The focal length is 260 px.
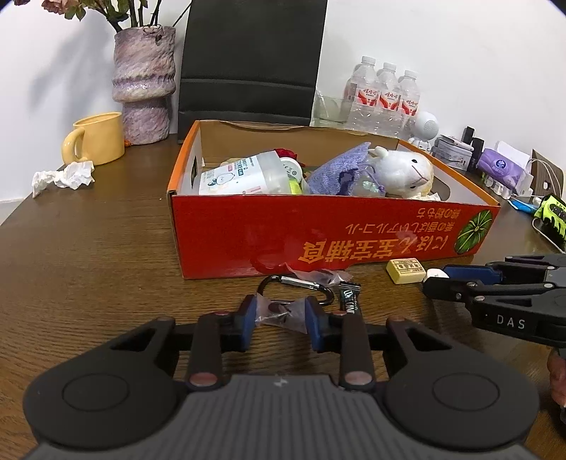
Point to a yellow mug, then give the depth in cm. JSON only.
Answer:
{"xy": [95, 140], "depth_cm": 33.1}

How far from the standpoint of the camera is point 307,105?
1.520ft

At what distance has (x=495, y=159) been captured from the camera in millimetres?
520

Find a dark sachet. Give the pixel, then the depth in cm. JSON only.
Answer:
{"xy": [348, 301], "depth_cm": 18.0}

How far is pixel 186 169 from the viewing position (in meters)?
0.20

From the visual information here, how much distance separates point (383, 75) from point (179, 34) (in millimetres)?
478

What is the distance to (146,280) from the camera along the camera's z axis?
182 millimetres

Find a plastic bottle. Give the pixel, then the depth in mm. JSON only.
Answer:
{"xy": [240, 174], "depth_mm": 220}

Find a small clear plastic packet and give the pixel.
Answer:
(279, 312)

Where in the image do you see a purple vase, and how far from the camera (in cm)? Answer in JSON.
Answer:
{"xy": [145, 84], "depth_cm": 37.5}

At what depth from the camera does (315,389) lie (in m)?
0.06

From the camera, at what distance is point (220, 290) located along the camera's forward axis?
185mm

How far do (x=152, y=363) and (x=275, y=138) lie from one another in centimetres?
34.8

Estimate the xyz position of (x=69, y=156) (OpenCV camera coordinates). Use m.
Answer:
(-0.324, -0.121, 0.292)

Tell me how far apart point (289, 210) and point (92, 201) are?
26.0 cm

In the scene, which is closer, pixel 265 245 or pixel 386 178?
pixel 265 245

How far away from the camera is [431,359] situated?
61 millimetres

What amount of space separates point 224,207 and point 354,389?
0.12m

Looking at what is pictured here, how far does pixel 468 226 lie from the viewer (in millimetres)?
226

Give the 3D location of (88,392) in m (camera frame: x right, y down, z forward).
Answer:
(-0.047, 0.038, 0.043)

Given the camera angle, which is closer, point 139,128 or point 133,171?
point 133,171

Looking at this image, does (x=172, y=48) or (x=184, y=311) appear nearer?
(x=184, y=311)

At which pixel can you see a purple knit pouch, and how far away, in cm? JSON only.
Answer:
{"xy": [336, 170], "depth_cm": 26.0}
